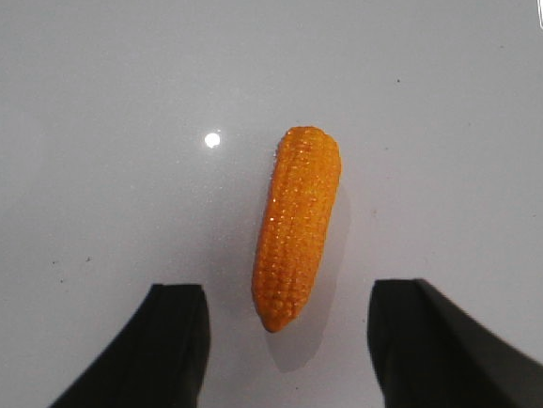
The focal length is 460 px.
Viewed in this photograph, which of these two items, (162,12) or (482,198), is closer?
(482,198)

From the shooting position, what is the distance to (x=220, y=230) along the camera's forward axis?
1.071ft

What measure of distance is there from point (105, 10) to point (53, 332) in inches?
10.98

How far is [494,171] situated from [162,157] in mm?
245

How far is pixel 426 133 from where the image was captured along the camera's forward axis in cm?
35.0

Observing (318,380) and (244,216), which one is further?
(244,216)

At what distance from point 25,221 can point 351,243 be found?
0.231 meters

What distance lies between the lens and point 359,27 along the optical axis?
39.5cm

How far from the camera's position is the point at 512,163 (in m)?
0.337

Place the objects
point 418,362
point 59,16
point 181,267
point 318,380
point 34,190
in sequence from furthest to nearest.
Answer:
1. point 59,16
2. point 34,190
3. point 181,267
4. point 318,380
5. point 418,362

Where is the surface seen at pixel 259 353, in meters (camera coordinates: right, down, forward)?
(-0.007, 0.093, 0.294)

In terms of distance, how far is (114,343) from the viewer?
0.288ft

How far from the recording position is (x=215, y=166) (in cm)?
34.7

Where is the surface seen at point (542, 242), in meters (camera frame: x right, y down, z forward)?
(0.183, 0.026, 0.313)

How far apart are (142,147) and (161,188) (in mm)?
40

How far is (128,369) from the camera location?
0.082 meters

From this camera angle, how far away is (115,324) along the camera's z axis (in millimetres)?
304

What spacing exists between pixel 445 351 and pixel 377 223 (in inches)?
9.49

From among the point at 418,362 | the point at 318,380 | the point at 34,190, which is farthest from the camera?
the point at 34,190

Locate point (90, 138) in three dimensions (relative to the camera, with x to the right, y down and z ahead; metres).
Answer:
(-0.140, -0.051, 0.361)

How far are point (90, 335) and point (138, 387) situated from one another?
0.816ft

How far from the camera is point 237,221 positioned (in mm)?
329

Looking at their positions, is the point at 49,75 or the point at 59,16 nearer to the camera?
the point at 49,75
